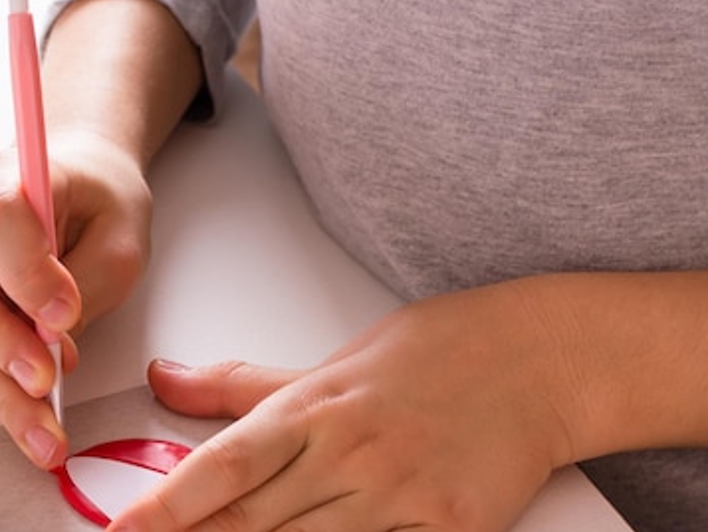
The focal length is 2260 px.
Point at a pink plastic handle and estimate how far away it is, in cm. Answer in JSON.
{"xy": [30, 124], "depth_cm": 72.6}
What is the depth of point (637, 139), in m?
0.76
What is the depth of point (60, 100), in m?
0.89
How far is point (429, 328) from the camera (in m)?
0.76
